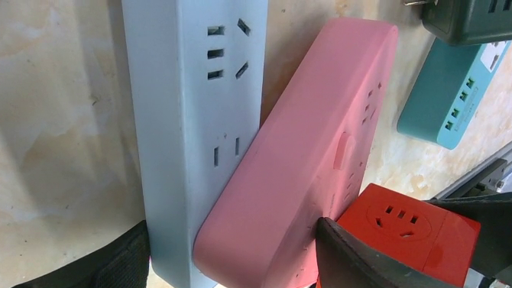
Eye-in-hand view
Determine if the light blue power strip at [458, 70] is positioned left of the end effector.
no
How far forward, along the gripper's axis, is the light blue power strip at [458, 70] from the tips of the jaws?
Looks like 12.4 cm.
